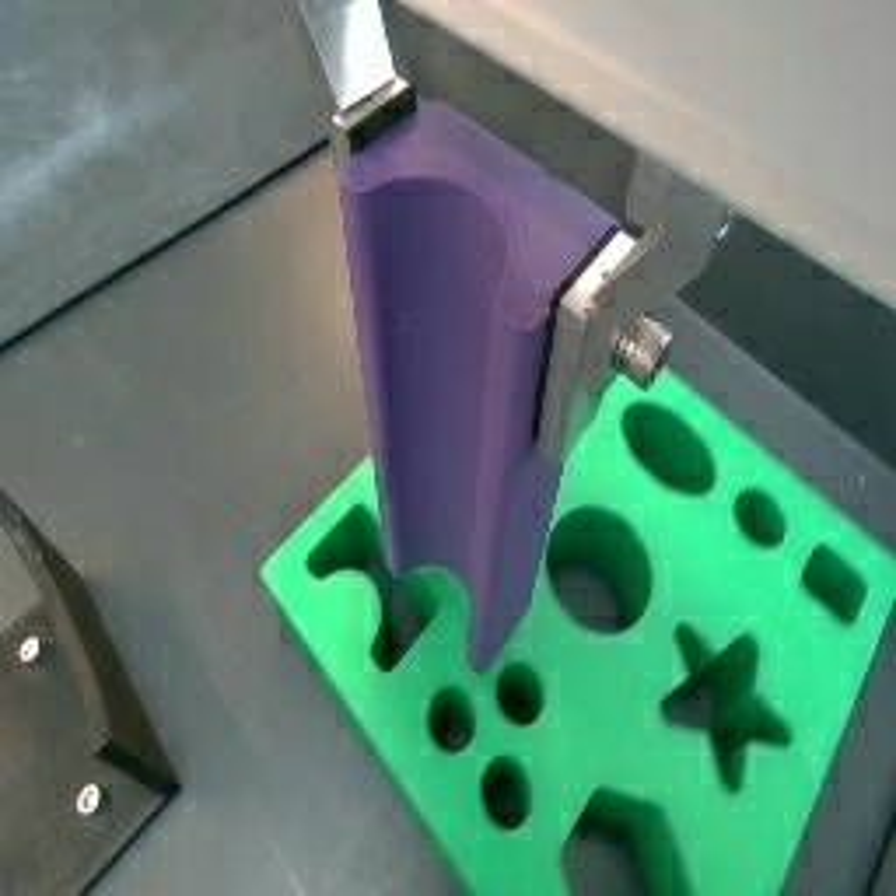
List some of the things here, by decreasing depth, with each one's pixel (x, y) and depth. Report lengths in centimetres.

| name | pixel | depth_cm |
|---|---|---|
| black plastic part | [85, 771] | 26.5 |
| green shape sorting board | [680, 680] | 24.4 |

